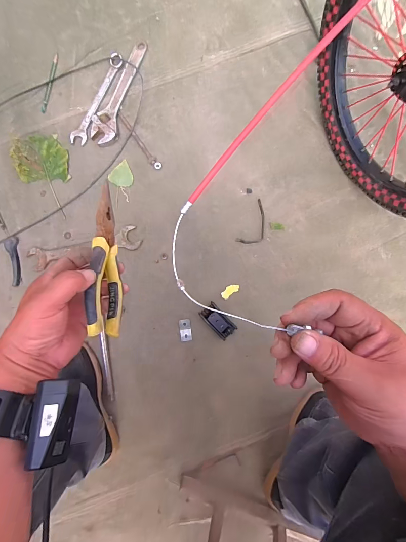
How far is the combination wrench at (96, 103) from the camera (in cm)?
71.2
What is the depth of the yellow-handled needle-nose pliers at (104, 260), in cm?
33.5
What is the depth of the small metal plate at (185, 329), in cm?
68.4
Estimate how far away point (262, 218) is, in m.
0.695
